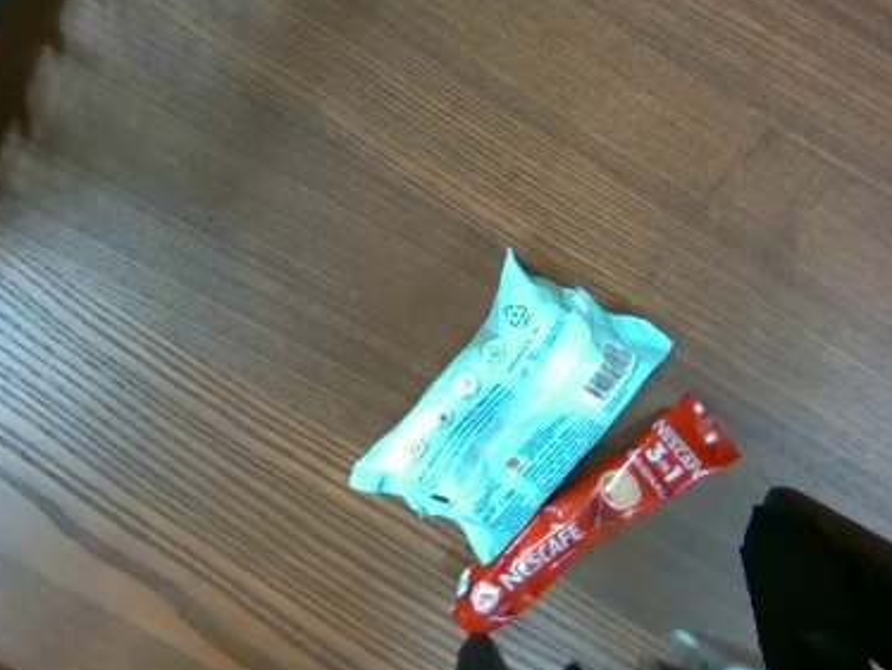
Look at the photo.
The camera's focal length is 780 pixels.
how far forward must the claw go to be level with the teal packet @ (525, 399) roughly 19.4 centimetres
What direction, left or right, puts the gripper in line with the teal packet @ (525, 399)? right
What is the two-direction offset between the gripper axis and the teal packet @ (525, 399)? right: 6.7 centimetres and down: 12.3 centimetres
